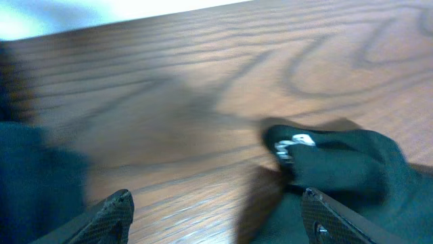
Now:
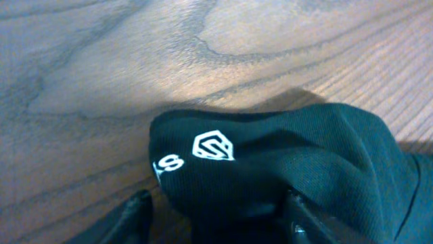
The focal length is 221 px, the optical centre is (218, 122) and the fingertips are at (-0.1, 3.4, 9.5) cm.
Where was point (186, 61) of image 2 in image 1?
[282, 94]
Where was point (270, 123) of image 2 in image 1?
[332, 136]
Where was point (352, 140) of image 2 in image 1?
[380, 151]
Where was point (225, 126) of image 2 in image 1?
[306, 134]
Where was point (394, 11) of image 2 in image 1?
[419, 72]
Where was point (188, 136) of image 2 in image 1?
[290, 136]
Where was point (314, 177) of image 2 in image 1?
[354, 166]
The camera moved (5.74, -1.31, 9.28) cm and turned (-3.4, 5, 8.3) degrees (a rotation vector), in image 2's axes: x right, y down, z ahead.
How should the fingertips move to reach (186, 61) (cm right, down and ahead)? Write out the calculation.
In image 1: (282, 94)
Lens distortion: small
With the camera's turn undone = (282, 94) rotated by (3.4, -5, -8.3) degrees = (257, 74)
Disparity in x = 257 − 186 = 71 px
Pixels from centre = 257 − 218 = 39 px
Depth = (focal length × move right − pixels from centre × move ahead) ÷ disparity = (221 × 5.74 − 39 × 9.28) ÷ 71 = (1268.54 − 361.92) ÷ 71 = 906.62 ÷ 71 = 12.8 cm
Right of the camera = (x − centre x) × depth ÷ focal length = (186 − 218) × 12.8 ÷ 221 = -1.9 cm
Down from the camera = (y − centre y) × depth ÷ focal length = (61 − 122) × 12.8 ÷ 221 = -3.5 cm
From the fingertips = (right, down, depth) − fingertips = (-1.9, -3.5, 12.8) − (-0.1, 3.4, 9.5) = (-1.8, -6.9, 3.3) cm
Is that point where the fingertips would close? no
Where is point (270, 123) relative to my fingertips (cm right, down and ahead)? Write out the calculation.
In image 1: (332, 136)
Lens distortion: small
With the camera's turn undone = (332, 136) rotated by (3.4, -5, -8.3) degrees = (309, 108)
Disparity in x = 309 − 270 = 39 px
Pixels from centre = 309 − 218 = 91 px
Depth = (focal length × move right − pixels from centre × move ahead) ÷ disparity = (221 × 5.74 − 91 × 9.28) ÷ 39 = (1268.54 − 844.48) ÷ 39 = 424.06 ÷ 39 = 10.9 cm
Right of the camera = (x − centre x) × depth ÷ focal length = (270 − 218) × 10.9 ÷ 221 = 2.6 cm
Down from the camera = (y − centre y) × depth ÷ focal length = (123 − 122) × 10.9 ÷ 221 = 0.0 cm
From the fingertips = (right, down, depth) − fingertips = (2.6, 0.0, 10.9) − (-0.1, 3.4, 9.5) = (2.7, -3.4, 1.4) cm
Is that point where the fingertips would close? no
